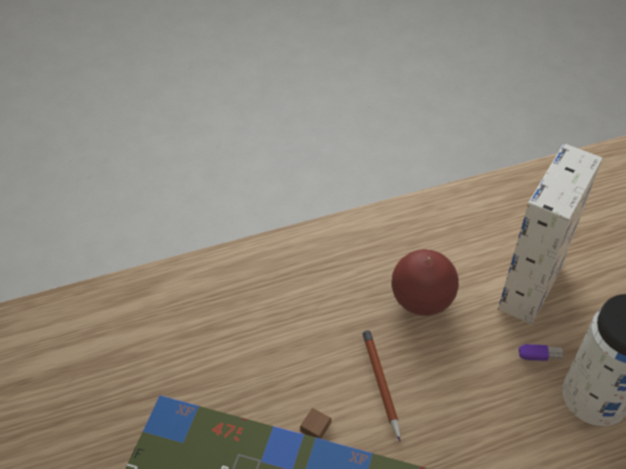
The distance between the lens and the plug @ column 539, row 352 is 855 mm.
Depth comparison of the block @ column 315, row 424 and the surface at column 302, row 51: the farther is the surface at column 302, row 51.
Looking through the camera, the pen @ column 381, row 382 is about 836 mm away.
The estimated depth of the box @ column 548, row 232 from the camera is 777 mm.
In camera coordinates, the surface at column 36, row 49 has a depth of 2590 mm.
